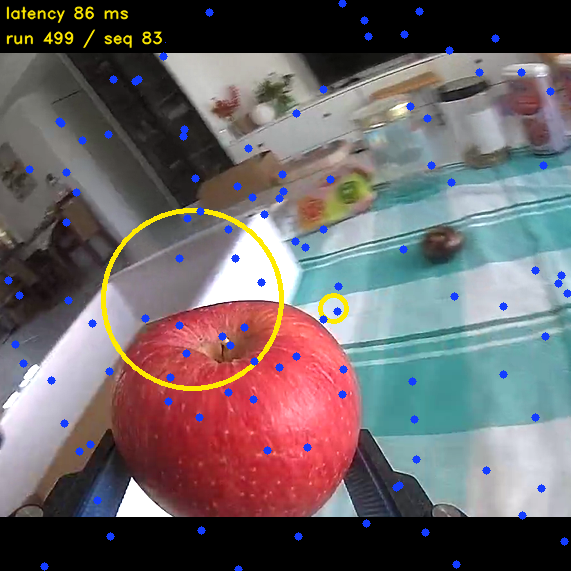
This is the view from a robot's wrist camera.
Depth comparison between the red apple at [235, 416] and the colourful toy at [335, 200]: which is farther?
the colourful toy
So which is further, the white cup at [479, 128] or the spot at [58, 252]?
the spot at [58, 252]
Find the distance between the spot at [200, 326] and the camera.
10.7 centimetres
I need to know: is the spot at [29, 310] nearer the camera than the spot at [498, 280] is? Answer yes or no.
no
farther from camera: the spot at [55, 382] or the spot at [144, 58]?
the spot at [144, 58]
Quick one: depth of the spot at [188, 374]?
8.5 centimetres
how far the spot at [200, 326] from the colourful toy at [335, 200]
48.6 centimetres
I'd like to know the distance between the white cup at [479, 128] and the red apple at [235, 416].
53.5 centimetres
